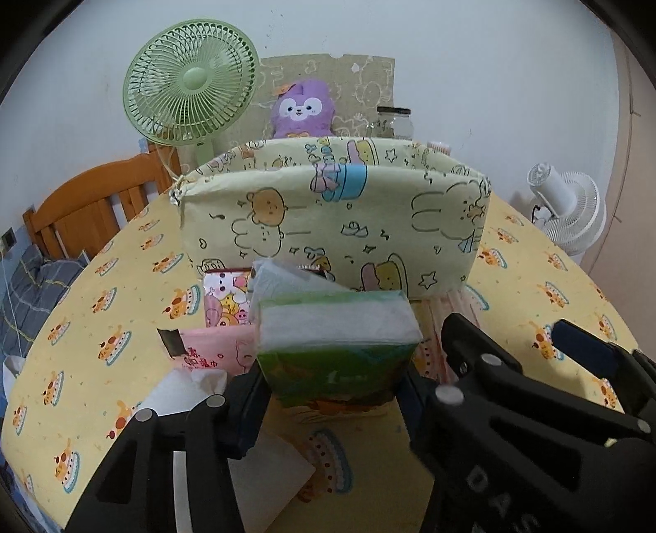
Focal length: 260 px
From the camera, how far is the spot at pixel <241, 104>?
approximately 33.9 cm
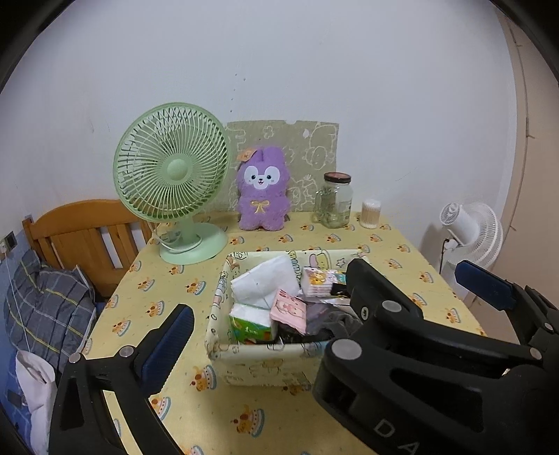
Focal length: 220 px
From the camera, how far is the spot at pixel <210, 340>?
approximately 17.2 cm
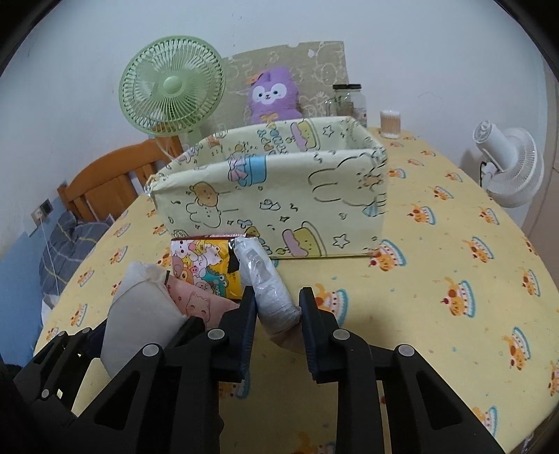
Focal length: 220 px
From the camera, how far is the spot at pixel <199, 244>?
approximately 16.5 cm
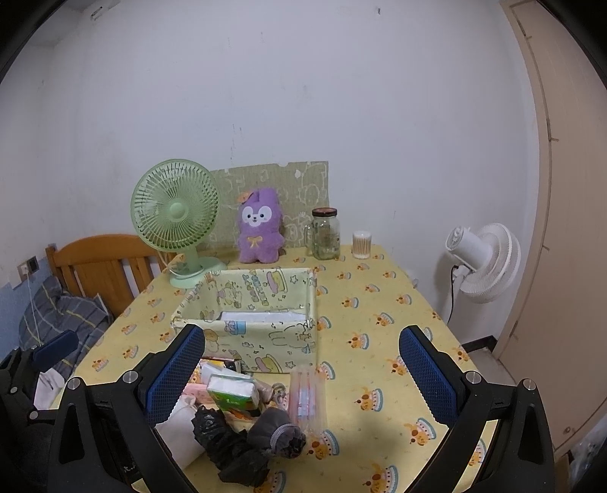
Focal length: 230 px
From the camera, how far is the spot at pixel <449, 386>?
approximately 6.1 cm
